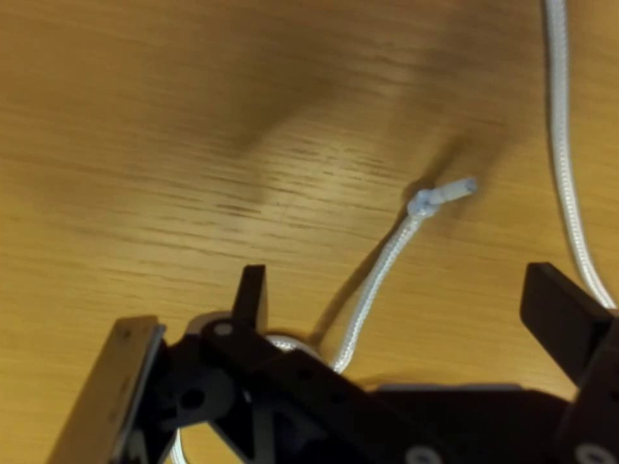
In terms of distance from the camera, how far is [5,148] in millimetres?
173

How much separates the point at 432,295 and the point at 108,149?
14.9 centimetres

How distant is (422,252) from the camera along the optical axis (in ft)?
0.667

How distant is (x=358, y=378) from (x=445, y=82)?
0.146m

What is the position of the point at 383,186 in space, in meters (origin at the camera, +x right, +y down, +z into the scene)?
(0.030, -0.018, 0.188)

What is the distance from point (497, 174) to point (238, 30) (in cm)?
11.2

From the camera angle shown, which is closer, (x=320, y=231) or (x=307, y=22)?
(x=307, y=22)

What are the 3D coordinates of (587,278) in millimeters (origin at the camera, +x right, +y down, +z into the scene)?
(125, 21, 212)

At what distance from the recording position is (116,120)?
17.0 centimetres

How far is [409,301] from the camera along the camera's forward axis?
216 mm

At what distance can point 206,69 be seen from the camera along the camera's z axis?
6.45 inches

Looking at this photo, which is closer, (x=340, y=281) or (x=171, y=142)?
(x=171, y=142)

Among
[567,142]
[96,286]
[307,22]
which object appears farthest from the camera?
[96,286]

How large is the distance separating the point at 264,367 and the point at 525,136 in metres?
0.141

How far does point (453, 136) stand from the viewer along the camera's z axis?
180 millimetres

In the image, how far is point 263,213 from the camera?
0.191 metres

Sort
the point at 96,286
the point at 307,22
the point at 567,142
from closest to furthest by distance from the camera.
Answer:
the point at 307,22 → the point at 567,142 → the point at 96,286

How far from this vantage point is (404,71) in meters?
0.167

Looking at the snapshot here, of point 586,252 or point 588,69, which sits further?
point 586,252

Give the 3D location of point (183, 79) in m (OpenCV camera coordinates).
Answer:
(-0.044, -0.053, 0.165)

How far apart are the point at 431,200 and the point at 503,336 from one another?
9.1cm

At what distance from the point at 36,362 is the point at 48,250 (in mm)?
63

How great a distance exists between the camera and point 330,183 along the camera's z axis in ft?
0.611
